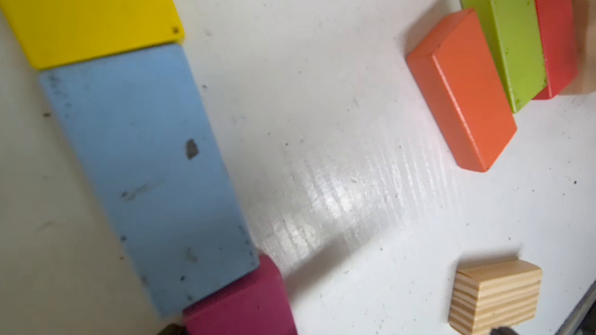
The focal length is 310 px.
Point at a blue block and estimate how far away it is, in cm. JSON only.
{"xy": [125, 102], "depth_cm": 6.9}
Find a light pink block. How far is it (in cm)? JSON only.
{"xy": [239, 324], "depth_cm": 9.1}
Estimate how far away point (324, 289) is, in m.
0.121
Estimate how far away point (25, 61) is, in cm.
7.0
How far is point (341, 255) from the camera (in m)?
0.123
